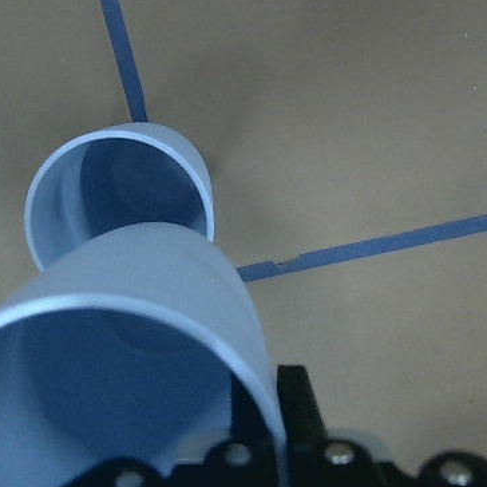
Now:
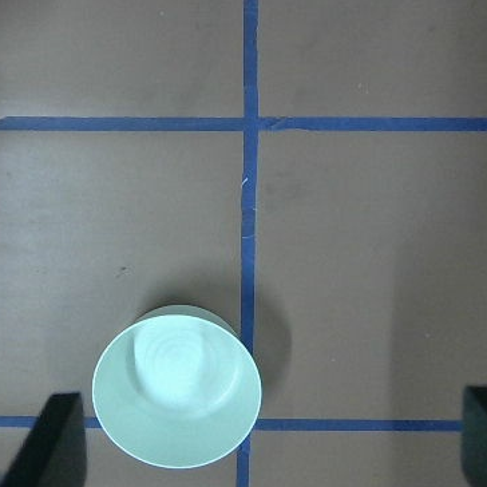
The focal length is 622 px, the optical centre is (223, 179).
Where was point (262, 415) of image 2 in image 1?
out of view
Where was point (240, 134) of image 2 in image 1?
out of view
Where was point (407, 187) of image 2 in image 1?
out of view
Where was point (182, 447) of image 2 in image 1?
out of view
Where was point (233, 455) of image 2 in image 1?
out of view
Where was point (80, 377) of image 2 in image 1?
out of view
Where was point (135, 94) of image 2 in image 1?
[455, 193]
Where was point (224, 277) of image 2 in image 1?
out of view
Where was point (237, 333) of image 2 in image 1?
out of view
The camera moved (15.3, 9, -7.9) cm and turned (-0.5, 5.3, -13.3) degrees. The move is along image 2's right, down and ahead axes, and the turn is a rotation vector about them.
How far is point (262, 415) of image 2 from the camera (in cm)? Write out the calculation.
Same point in image 1: out of view, so can't triangulate
Depth by eye ≈ 48.7 cm
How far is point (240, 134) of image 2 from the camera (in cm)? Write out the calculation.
Same point in image 1: out of view, so can't triangulate
Depth by eye ≈ 44.0 cm
